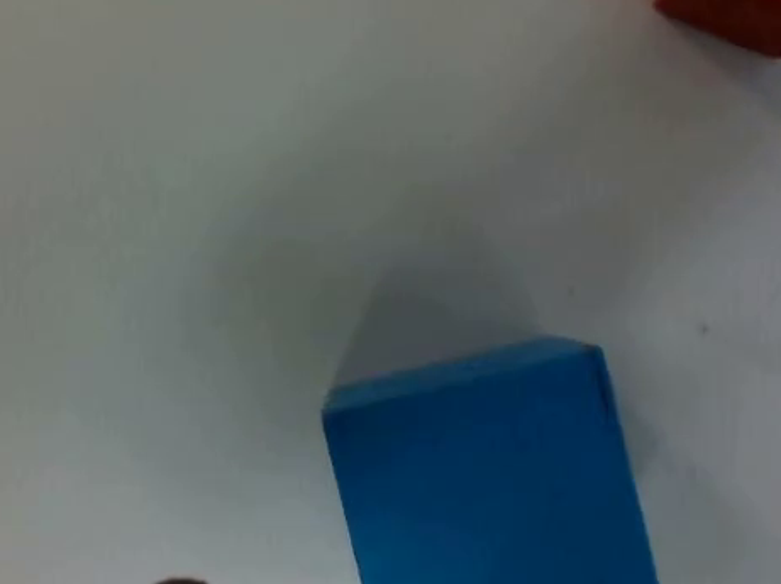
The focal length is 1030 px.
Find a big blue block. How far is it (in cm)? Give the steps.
Location: (492, 505)
Edge pixels: (350, 536), (630, 470)
Apparent size = √((630 − 350)² + (536 − 470)²) = 288 px
Real size ≈ 4.9 cm
Depth = focal length × real size ÷ apparent size = 1030 × 4.9 ÷ 288 = 17.5 cm
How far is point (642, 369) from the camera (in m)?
0.224
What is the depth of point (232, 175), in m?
0.230
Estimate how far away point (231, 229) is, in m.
0.230
